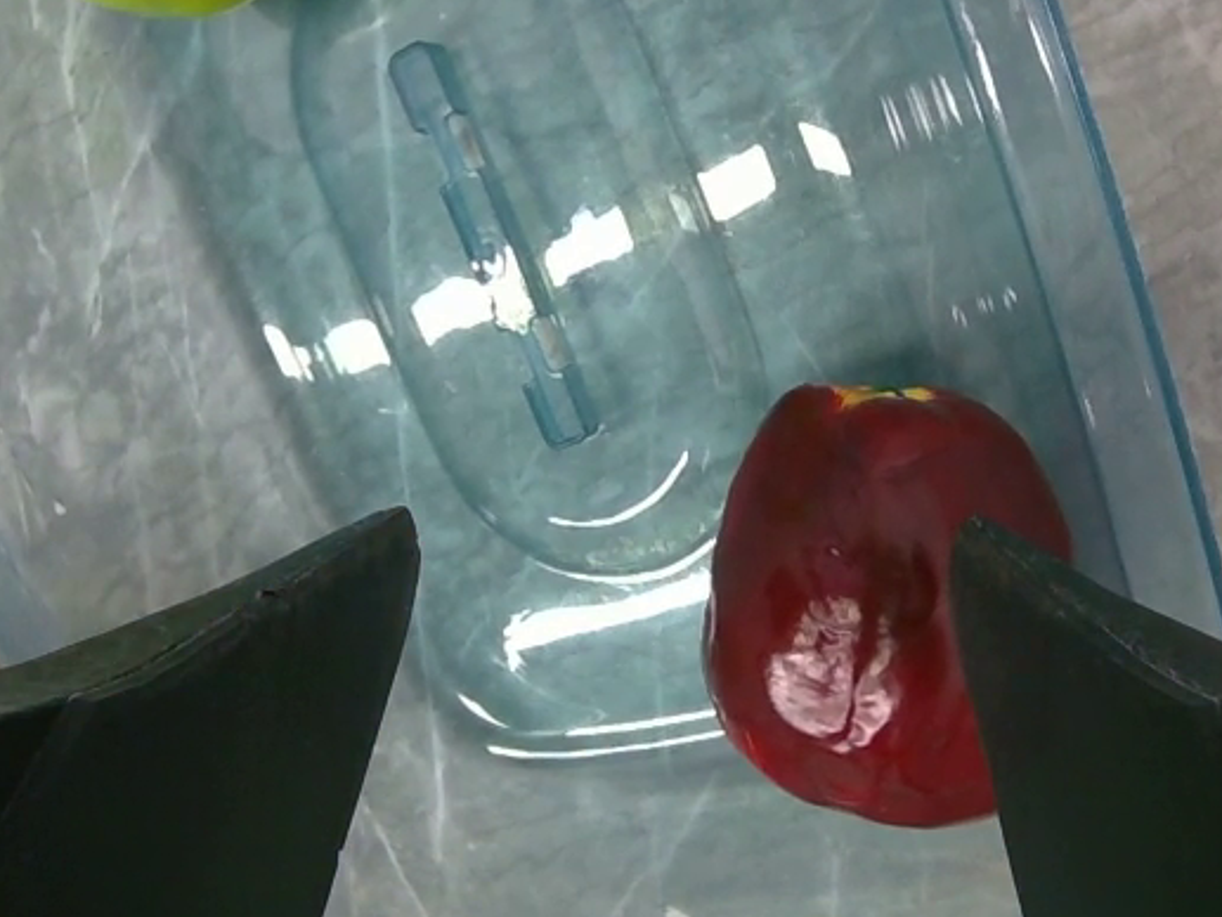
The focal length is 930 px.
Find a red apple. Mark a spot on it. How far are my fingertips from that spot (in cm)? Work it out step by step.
Where the fingertips would meet: pixel (675, 538), depth ≈ 14.9 cm
Red apple: pixel (835, 674), depth ≈ 16.7 cm
Forward = object depth - fingertip depth = 16.7 - 14.9 = 1.8 cm
Right of the fingertips ≈ 2.8 cm
Down from the fingertips ≈ 2.7 cm
Straight-line distance = √(forward² + right² + down²) = √(1.8² + 2.8² + 2.7²) = 4.3 cm
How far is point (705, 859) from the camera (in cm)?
27.0
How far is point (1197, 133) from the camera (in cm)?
19.1
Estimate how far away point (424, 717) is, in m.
0.29
